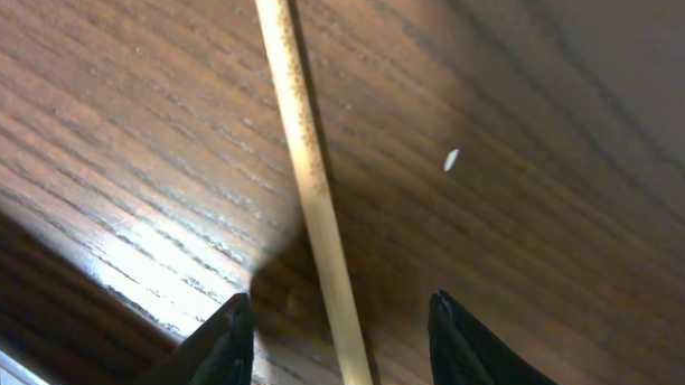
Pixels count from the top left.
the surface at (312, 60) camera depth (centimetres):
9.9
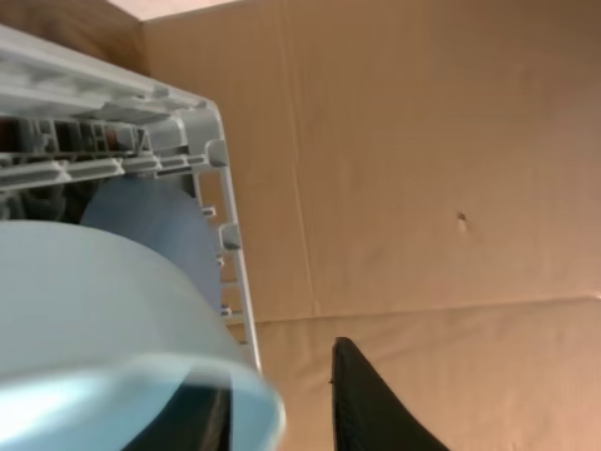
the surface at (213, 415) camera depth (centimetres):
6.5
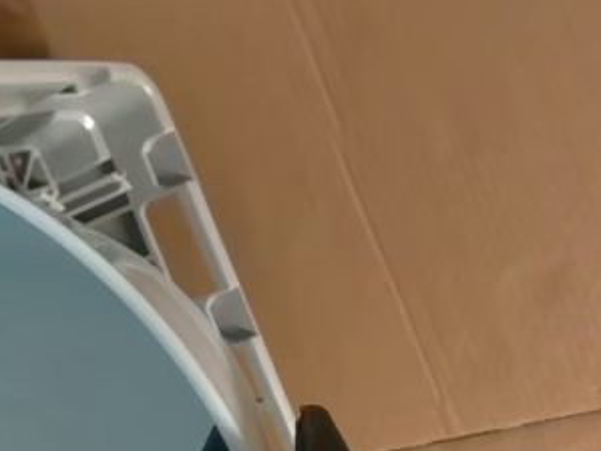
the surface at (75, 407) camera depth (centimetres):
11.8
